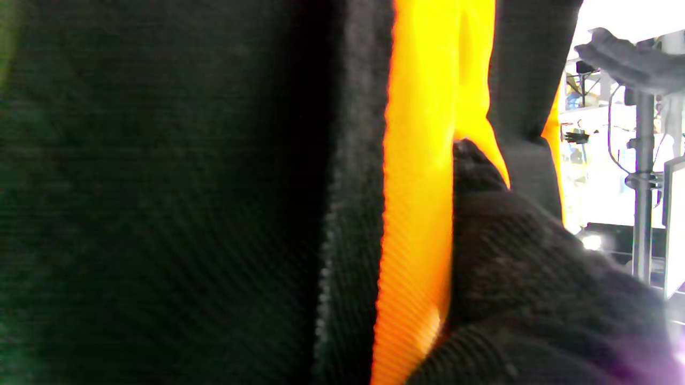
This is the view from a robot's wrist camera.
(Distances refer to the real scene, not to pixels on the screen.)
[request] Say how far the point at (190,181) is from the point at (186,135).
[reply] 1.1 cm.
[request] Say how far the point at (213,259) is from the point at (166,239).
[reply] 1.2 cm.
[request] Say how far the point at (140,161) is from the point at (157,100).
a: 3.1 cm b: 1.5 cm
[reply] b: 1.5 cm
